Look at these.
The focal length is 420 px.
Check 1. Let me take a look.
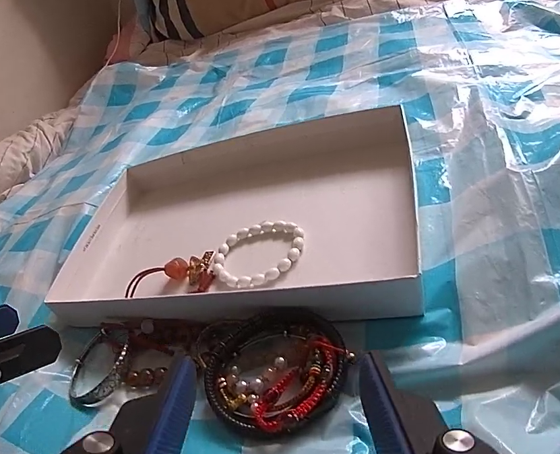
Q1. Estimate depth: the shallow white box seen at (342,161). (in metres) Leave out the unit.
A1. 0.350

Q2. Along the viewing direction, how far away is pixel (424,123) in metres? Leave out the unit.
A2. 0.354

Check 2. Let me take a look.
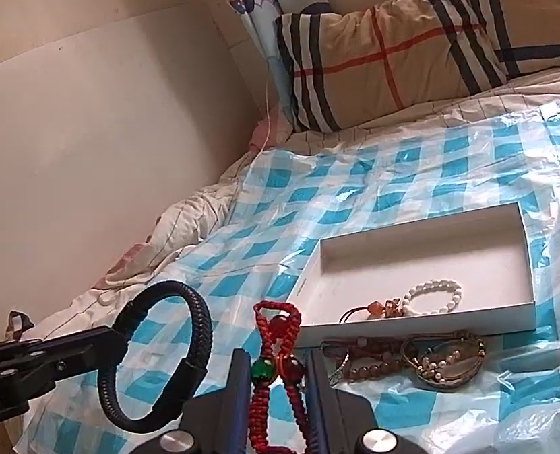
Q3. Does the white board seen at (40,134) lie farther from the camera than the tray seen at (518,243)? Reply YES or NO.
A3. YES.

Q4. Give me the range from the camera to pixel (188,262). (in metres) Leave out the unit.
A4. 0.822

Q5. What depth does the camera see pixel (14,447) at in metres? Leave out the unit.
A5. 0.491

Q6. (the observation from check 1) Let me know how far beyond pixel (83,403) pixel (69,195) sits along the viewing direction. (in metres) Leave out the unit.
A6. 0.258

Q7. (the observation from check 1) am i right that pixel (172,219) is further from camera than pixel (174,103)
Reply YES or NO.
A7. NO.

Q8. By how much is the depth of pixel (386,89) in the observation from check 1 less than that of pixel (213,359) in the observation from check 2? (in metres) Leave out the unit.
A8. 0.083

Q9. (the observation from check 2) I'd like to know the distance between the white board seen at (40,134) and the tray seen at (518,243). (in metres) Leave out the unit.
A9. 1.023

